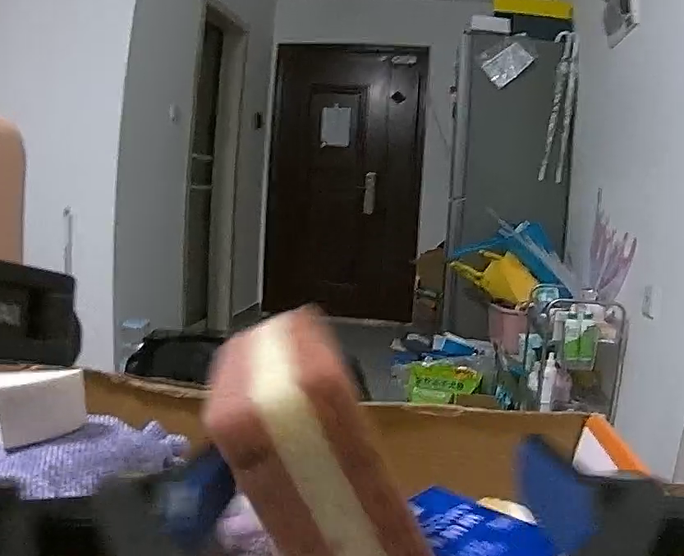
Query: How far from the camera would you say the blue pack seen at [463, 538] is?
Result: From where the picture was taken, the blue pack seen at [463, 538] is about 17.2 centimetres away.
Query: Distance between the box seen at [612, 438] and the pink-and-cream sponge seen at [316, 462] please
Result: The actual distance between the box seen at [612, 438] and the pink-and-cream sponge seen at [316, 462] is close to 21.4 centimetres.
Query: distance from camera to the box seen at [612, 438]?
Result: The estimated depth of the box seen at [612, 438] from the camera is 27.4 centimetres.
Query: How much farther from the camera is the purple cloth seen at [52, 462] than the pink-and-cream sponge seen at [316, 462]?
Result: Depth-wise, the purple cloth seen at [52, 462] exceeds the pink-and-cream sponge seen at [316, 462] by 6.0 centimetres.
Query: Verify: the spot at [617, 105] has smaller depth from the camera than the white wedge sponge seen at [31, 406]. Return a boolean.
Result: False
